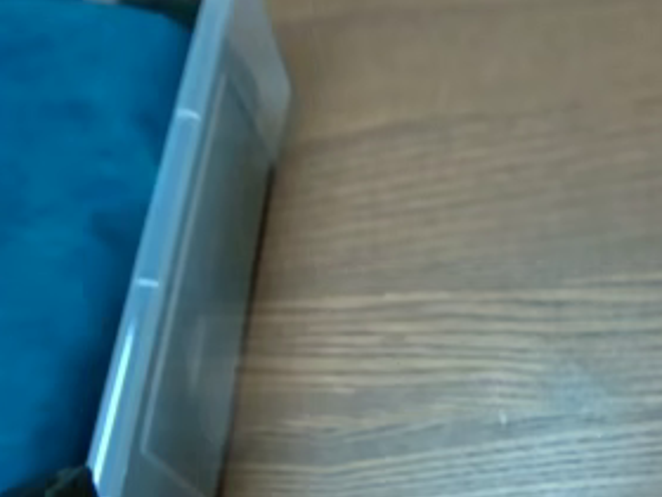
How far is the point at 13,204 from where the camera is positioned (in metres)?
0.362

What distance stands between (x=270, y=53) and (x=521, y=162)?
6.58 inches

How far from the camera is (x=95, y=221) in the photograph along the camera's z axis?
35.1 cm

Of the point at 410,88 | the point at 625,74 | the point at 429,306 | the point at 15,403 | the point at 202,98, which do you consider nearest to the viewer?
the point at 15,403

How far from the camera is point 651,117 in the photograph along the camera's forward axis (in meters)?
0.435

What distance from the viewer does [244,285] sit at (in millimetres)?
440

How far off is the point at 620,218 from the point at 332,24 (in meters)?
0.248

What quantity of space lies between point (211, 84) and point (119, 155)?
54 mm

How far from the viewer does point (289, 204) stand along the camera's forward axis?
476 millimetres

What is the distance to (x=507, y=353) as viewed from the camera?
394 mm

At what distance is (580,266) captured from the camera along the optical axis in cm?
40.5

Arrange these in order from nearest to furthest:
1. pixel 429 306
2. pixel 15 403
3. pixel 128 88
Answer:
pixel 15 403, pixel 128 88, pixel 429 306

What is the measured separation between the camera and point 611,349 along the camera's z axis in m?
0.379

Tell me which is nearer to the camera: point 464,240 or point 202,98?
point 202,98

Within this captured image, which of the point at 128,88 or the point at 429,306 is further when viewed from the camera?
the point at 429,306

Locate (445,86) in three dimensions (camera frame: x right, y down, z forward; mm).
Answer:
(75, -104, 487)

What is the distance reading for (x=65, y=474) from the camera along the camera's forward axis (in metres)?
0.094

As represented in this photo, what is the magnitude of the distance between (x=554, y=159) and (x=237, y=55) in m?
0.189

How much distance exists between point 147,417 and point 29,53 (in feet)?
0.633

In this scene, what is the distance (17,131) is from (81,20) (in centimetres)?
6.2

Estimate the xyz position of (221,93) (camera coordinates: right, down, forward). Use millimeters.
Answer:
(-53, -77, 393)

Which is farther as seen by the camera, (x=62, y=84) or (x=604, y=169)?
(x=604, y=169)

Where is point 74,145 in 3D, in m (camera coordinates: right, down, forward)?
(-0.115, -0.047, 0.372)
